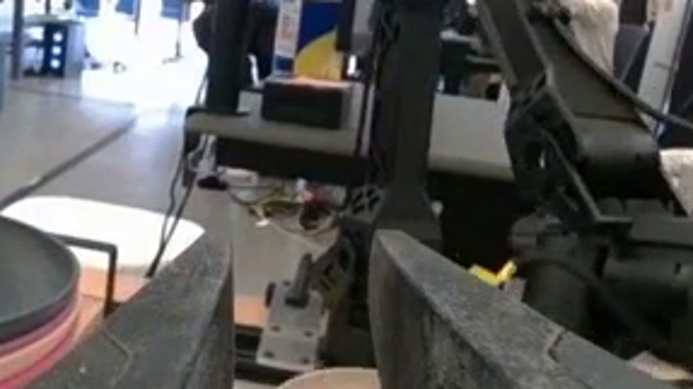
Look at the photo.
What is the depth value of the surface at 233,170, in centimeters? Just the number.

101.3

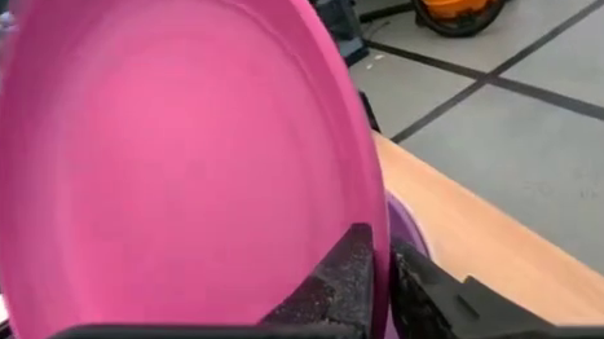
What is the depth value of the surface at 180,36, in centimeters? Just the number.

14.8

